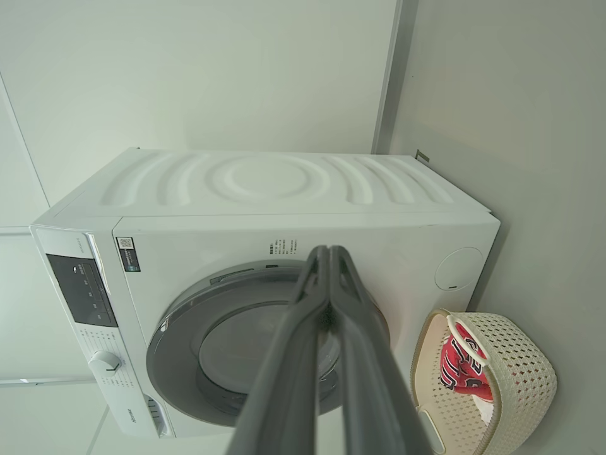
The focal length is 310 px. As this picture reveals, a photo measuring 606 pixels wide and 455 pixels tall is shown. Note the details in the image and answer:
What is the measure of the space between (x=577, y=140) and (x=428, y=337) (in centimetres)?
38.7

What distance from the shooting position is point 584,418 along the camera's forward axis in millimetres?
352

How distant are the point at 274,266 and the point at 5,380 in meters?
1.71

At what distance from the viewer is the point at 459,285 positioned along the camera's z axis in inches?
21.12

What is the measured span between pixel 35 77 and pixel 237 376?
0.93 m

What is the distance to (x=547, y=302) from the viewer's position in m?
0.43

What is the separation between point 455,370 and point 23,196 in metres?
1.30

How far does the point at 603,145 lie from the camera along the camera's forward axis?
35.6cm

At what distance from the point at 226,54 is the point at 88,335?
715 millimetres

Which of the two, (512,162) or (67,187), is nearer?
(512,162)

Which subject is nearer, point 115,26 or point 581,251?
point 581,251

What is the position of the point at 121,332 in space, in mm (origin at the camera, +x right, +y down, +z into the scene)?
(-345, 198, 578)

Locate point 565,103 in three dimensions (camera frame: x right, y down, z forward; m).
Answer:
(0.361, -0.172, 0.409)

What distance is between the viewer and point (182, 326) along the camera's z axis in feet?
1.66

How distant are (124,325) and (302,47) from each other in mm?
756

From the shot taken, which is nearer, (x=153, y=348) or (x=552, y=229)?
(x=552, y=229)

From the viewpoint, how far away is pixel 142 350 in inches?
23.57

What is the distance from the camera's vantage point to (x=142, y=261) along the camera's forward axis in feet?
1.67

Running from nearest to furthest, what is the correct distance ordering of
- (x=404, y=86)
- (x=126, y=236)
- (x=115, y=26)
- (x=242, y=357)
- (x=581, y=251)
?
(x=581, y=251) → (x=126, y=236) → (x=242, y=357) → (x=115, y=26) → (x=404, y=86)

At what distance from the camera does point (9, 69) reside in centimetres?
82.8

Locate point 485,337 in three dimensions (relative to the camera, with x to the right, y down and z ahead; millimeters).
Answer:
(272, 164, 432)

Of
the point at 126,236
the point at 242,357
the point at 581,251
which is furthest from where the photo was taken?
the point at 242,357

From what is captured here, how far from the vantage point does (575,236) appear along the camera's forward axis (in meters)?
0.39
